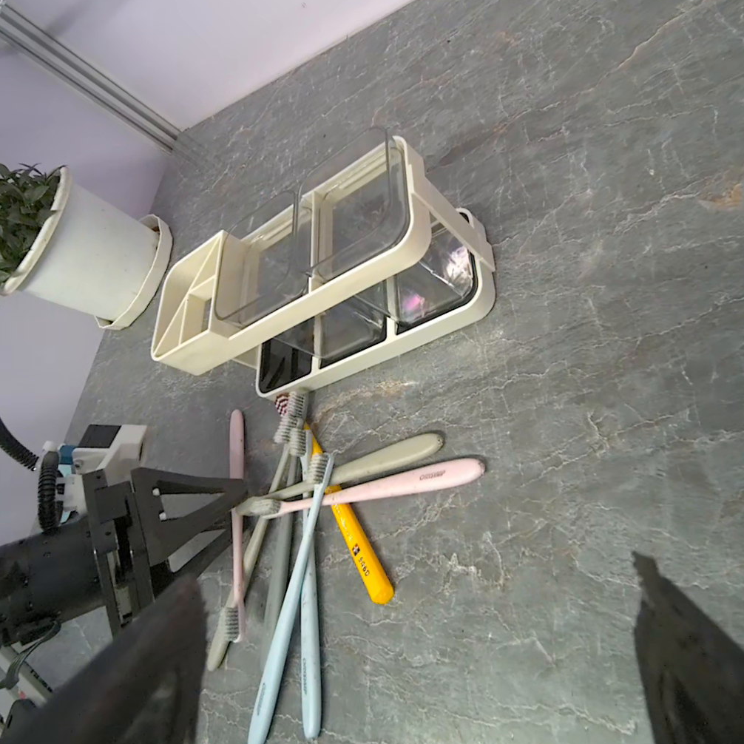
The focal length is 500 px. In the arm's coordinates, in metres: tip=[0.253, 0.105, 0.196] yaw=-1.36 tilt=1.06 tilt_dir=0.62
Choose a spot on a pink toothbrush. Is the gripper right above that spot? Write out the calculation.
Pink toothbrush: at (450, 473)
Spot straight below the gripper: (649, 606)
Offset right in the picture ≈ -0.103 m
Offset up in the picture ≈ 0.067 m
Picture right, in the arm's axes = (cos(yaw), sin(yaw)) = (cos(-1.36), sin(-1.36)) = (0.209, -0.978)
Picture up, in the arm's axes = (-sin(yaw), cos(yaw)) = (0.978, 0.209)
Move = offset right * picture right + offset up * picture up = -0.103 * (0.209, -0.978) + 0.067 * (0.978, 0.209) = (0.044, 0.115) m
Target = tip + move = (0.253, 0.105) + (0.044, 0.115) = (0.297, 0.220) m
Distance to move = sqrt(0.044^2 + 0.115^2) = 0.123 m
Lined up (within 0.02 m)? 0.123 >= 0.02, so no
